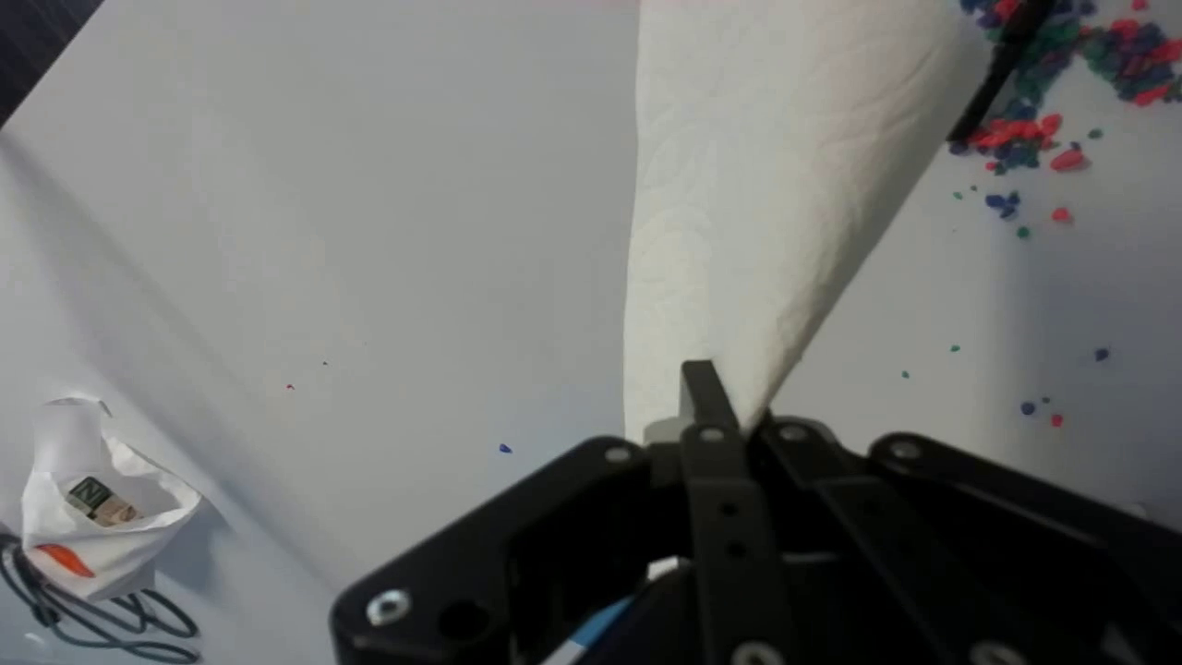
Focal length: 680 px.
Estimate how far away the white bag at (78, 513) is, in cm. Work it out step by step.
True size ~ 15.4 cm
Endpoints: (33, 562), (136, 452)
Apparent size = sqrt((136 - 33)**2 + (562 - 452)**2) = 151 px
Depth = focal length * true size / apparent size = 680 * 15.4 / 151 = 69.4 cm
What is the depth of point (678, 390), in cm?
16.3
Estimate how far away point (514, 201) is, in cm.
37.5
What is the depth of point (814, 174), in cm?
14.1
